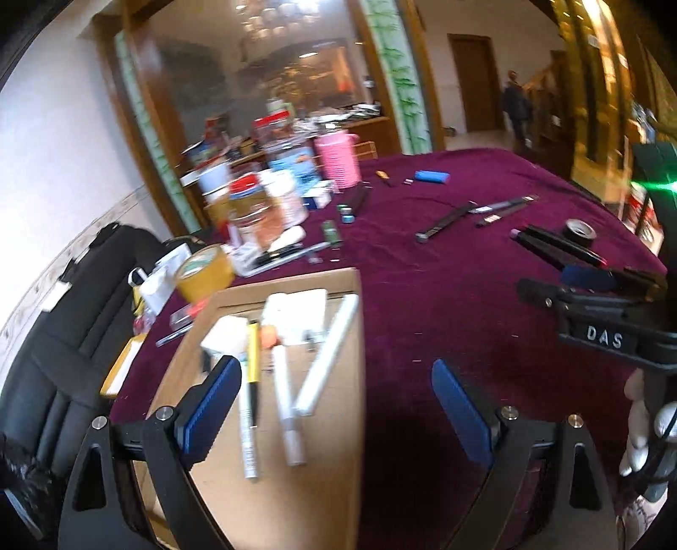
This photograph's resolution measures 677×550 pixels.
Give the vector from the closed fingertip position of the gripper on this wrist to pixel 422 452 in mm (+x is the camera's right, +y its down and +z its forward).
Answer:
(65, 92, 29)

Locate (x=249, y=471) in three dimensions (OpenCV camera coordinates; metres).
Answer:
(-0.070, 0.150, 0.161)

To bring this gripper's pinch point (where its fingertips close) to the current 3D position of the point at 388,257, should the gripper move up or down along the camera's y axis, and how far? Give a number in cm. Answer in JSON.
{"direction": "up", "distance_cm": 7.2}

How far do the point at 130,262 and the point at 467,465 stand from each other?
1519 mm

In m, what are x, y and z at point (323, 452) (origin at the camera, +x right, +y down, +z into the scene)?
(-0.011, 0.131, 0.174)

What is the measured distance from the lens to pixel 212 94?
1113 millimetres

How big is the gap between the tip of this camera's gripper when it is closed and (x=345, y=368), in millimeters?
113

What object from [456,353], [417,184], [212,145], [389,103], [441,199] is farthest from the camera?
[212,145]

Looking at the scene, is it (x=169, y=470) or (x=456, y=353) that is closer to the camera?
(x=169, y=470)

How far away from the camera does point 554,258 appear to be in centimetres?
24.7

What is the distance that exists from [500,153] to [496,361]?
0.72 metres

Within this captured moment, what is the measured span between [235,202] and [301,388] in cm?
32.3

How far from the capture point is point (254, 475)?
15.9 centimetres

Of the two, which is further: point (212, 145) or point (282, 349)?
point (212, 145)

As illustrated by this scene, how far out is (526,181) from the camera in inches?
17.48

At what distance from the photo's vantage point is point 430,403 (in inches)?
7.45

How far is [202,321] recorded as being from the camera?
0.31 metres

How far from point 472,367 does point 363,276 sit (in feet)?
0.60

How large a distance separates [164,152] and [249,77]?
0.66m

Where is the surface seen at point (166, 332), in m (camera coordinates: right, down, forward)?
(-0.286, 0.079, 0.361)

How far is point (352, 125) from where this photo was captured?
3.685ft

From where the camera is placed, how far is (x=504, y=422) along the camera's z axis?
0.06 m

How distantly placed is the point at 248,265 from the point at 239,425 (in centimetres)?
27.2

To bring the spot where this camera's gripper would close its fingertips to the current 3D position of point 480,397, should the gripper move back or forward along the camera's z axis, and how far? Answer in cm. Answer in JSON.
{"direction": "back", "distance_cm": 5.4}

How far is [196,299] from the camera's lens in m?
0.39

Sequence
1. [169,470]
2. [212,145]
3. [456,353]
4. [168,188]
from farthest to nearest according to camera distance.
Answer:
[168,188], [212,145], [456,353], [169,470]
